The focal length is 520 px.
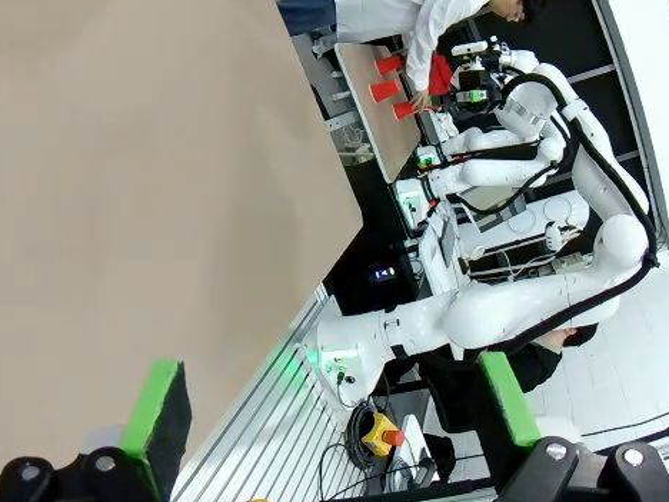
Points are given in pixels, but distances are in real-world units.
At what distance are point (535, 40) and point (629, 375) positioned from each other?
2.760 m

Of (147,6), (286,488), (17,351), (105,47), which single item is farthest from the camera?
(286,488)

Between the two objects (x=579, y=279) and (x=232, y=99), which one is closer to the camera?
(x=232, y=99)

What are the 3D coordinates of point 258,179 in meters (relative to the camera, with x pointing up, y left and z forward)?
(0.110, 0.119, 0.791)

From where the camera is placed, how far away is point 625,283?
85.2 centimetres

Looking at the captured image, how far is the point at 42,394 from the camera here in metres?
0.354

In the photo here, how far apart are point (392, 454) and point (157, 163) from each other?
94.9 cm

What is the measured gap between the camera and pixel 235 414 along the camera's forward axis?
791 millimetres

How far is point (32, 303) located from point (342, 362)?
0.786 meters

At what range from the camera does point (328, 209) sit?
102.7 cm

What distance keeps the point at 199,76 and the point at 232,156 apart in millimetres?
129

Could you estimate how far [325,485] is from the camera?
97.9 centimetres

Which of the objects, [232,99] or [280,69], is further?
[280,69]

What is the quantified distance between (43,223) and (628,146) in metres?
4.571

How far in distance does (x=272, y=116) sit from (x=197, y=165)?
290 mm

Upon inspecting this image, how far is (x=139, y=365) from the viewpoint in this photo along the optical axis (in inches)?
18.29

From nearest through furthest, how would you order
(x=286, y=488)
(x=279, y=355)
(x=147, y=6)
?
(x=147, y=6)
(x=286, y=488)
(x=279, y=355)

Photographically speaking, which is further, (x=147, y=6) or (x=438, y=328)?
(x=438, y=328)

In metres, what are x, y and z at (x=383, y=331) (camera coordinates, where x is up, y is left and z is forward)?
(-0.166, -0.102, 1.061)

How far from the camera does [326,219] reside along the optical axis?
1.014 metres

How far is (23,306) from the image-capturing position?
362 millimetres

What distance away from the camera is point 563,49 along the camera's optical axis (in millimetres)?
3820

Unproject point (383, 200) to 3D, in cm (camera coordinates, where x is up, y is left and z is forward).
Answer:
(20.9, -20.7, 215.2)
